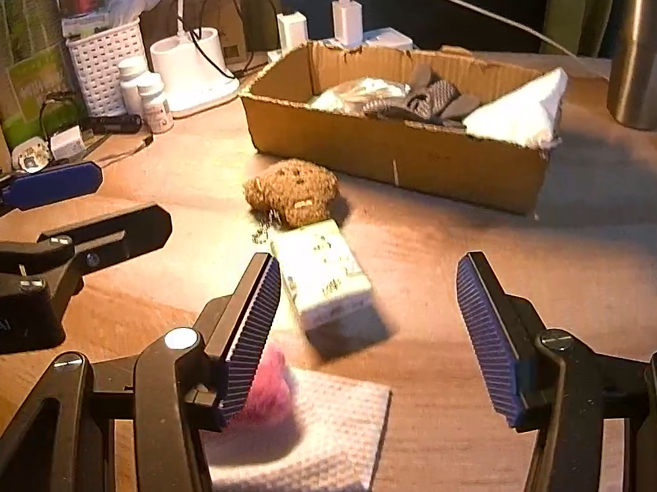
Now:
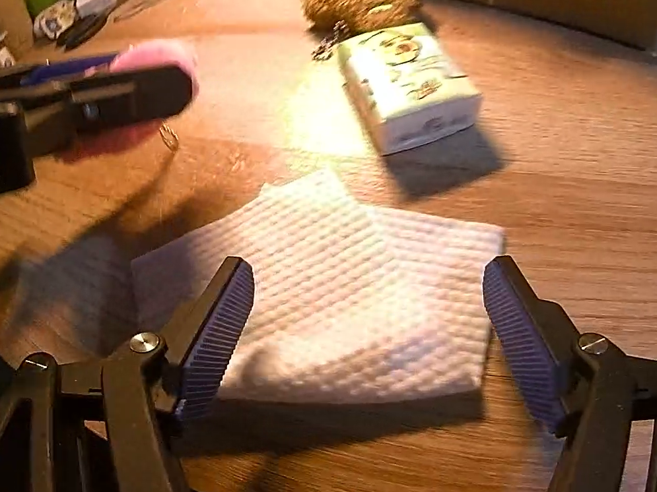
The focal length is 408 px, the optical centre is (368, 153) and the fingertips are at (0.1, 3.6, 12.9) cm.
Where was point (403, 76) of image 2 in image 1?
[317, 275]
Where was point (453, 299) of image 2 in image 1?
[352, 434]
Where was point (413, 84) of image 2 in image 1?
[324, 282]
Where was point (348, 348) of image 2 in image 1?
[283, 463]
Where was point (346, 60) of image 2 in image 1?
[276, 256]
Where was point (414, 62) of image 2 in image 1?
[326, 262]
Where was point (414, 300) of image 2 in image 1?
[326, 435]
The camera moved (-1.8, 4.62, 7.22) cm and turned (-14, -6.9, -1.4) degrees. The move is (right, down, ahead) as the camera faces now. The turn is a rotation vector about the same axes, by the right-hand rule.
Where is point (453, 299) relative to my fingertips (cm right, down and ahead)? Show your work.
Same point in image 1: (352, 434)
Lens distortion: too large to triangulate
Depth ≈ 12.9 cm
Right of the camera ≈ 2.9 cm
Down from the camera ≈ 4.9 cm
From the fingertips = (right, down, depth) - fingertips = (2.9, 4.9, 12.9) - (0.1, 3.6, 12.9) = (2.8, 1.3, 0.0) cm
Between the fingers? maybe
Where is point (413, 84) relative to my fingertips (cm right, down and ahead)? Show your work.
Same point in image 1: (324, 282)
Lens distortion: too large to triangulate
Depth ≈ 16.9 cm
Right of the camera = (x - centre x) · depth / focal length = (413 - 368) · 16.9 / 408 = 1.9 cm
Down from the camera = (y - centre y) · depth / focal length = (84 - 153) · 16.9 / 408 = -2.9 cm
From the fingertips = (right, down, depth) - fingertips = (1.9, -2.9, 16.9) - (0.1, 3.6, 12.9) = (1.8, -6.5, 4.0) cm
Between the fingers? no
